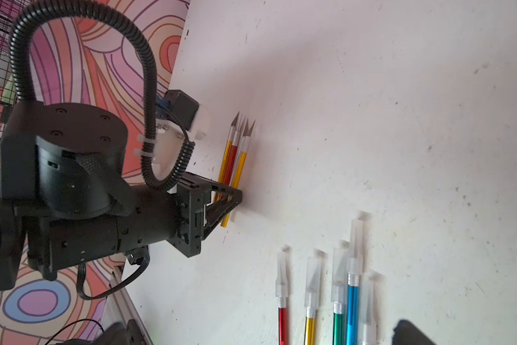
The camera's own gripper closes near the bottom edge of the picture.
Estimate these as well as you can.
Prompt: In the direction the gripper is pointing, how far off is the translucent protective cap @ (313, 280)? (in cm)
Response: ~12cm

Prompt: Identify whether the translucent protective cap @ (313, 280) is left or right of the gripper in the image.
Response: right

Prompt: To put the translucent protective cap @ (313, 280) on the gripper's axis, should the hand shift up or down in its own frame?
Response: down

